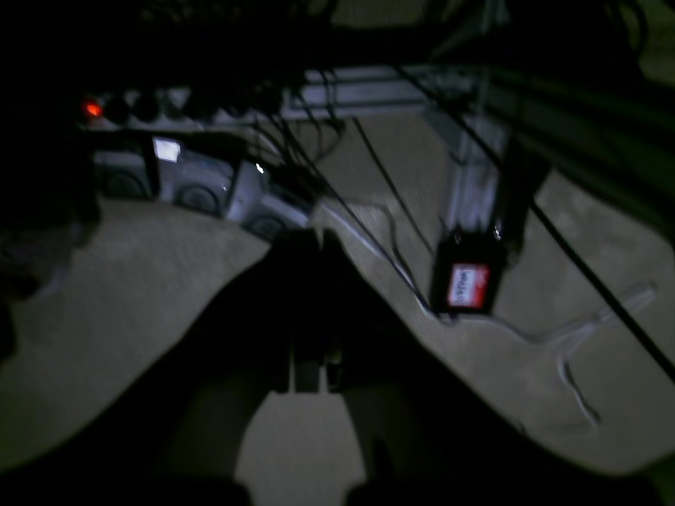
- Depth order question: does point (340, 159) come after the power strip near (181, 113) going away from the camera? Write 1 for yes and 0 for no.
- 1
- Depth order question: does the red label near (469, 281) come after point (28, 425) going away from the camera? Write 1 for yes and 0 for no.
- 0
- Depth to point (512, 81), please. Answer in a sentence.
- The camera sees point (512, 81) at a depth of 400 mm.
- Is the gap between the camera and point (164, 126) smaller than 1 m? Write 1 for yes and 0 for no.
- 1
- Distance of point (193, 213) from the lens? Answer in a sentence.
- Looking through the camera, point (193, 213) is about 697 mm away.
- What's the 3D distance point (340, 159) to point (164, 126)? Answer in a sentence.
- Point (340, 159) and point (164, 126) sit about 270 mm from each other.
